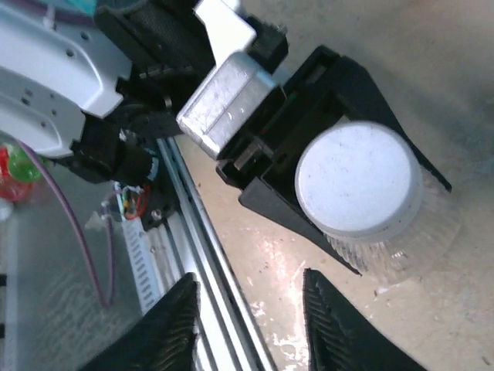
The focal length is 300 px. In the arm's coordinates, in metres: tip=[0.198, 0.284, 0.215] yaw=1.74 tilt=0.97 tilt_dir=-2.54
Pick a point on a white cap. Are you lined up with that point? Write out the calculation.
White cap: at (359, 187)
Going straight down, the gripper lands at: (381, 293)
Offset right in the image ≈ 0.035 m (measured parallel to the ground, though from here the point appears left of the landing spot)
Offset up in the image ≈ 0.028 m
Image right, in the arm's axes = (cos(yaw), sin(yaw)) = (cos(1.74), sin(1.74)) = (-0.168, 0.986)
Image up, in the arm's axes = (-sin(yaw), cos(yaw)) = (-0.986, -0.168)
Move = offset right × image right + offset up × image up = 0.035 × (-0.168, 0.986) + 0.028 × (-0.986, -0.168) = (-0.033, 0.030) m
Goal = tip + move = (0.198, 0.284) + (-0.033, 0.030) = (0.165, 0.314) m
Distance to move = √((-0.033)² + 0.030²) = 0.045 m
Lined up (within 0.02 m)? 0.045 ≥ 0.02, so no
